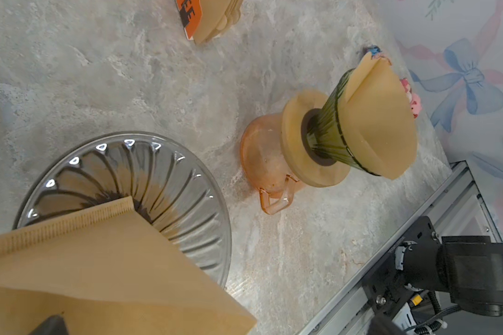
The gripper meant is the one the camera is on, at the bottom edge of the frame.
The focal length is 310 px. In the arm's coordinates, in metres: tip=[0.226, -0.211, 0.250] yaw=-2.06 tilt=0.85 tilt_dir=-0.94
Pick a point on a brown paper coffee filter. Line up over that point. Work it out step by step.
Brown paper coffee filter: pixel (186, 326)
Where the gripper would land: (172, 309)
Offset right in the image ≈ 0.008 m
Offset up in the image ≈ -0.007 m
Image right, in the arm's axes = (cos(yaw), sin(yaw)) = (cos(-2.06), sin(-2.06)) = (-0.470, -0.883)
Image up, in the arm's axes = (-sin(yaw), cos(yaw)) = (0.883, -0.470)
Move = offset right · image right + offset up · image up = 0.008 · (-0.470, -0.883) + (-0.007) · (0.883, -0.470) = (-0.010, -0.004) m
New position = tip + move = (0.226, -0.211) + (-0.010, -0.004) = (0.216, -0.215) m
Distance to move = √((-0.010)² + (-0.004)²) = 0.011 m
Lined up already (within 0.02 m)? 0.011 < 0.02, so yes
